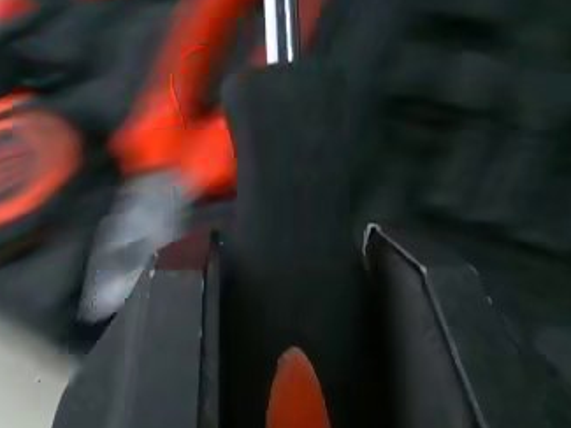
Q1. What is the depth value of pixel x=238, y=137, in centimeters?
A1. Roughly 9.5 centimeters.

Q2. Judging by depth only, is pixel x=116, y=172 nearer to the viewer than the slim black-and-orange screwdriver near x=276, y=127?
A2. No.

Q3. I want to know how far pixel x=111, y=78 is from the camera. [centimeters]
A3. Roughly 24.1 centimeters.

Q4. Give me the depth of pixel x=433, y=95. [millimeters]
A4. Roughly 211 millimeters.

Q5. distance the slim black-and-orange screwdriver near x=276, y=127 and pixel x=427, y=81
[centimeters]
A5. Roughly 13.3 centimeters.

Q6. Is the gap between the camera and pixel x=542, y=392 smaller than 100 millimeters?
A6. Yes.

